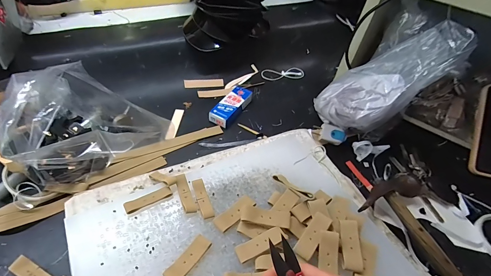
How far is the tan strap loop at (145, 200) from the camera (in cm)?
35.9
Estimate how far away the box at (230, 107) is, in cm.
54.5
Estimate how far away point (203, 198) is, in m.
0.358
